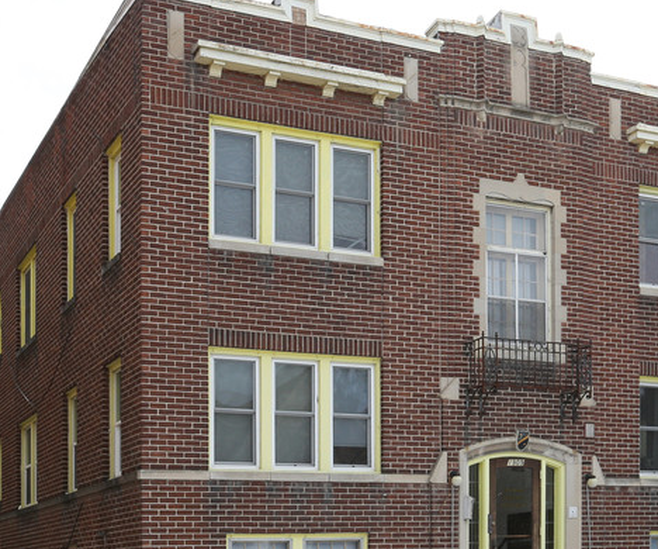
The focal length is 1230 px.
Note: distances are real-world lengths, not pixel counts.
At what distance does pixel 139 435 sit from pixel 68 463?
4.67 m

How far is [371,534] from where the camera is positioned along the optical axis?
16.3 m

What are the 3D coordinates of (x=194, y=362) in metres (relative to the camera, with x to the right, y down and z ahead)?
(-1.69, 1.11, 15.61)

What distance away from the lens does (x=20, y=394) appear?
75.3 ft

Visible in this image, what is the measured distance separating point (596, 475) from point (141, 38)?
347 inches

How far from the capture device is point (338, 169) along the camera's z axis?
55.4ft

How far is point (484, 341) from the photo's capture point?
680 inches

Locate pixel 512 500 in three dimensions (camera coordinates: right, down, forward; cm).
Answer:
(262, 323, 1748)

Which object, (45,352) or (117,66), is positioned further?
(45,352)

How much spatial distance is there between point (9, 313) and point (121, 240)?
909 centimetres

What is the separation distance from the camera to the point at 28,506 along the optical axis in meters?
21.8

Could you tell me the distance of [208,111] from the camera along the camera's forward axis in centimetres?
1600

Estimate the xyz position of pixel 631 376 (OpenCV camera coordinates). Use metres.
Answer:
(4.57, 1.54, 18.43)

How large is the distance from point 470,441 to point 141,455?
4662mm

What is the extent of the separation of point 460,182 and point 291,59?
3.07 metres

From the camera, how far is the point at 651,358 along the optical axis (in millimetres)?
18750

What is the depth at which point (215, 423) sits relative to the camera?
15784 mm

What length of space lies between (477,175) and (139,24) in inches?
204

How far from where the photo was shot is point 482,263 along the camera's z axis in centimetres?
1753

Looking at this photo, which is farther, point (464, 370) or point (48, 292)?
point (48, 292)

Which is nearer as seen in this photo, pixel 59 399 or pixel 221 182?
pixel 221 182
